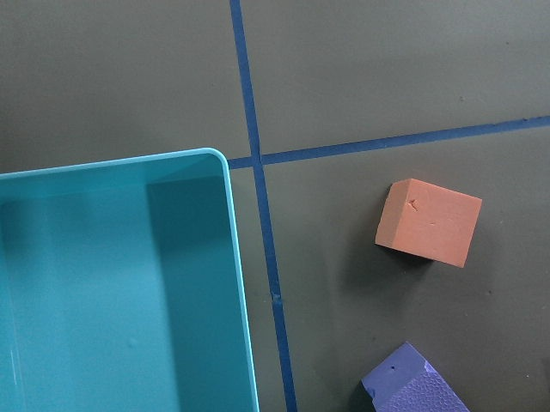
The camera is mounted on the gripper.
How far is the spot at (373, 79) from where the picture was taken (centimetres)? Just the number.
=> 38.8
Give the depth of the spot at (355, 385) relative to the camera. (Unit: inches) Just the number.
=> 15.3
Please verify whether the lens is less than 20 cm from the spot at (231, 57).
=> no
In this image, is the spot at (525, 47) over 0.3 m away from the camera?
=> yes
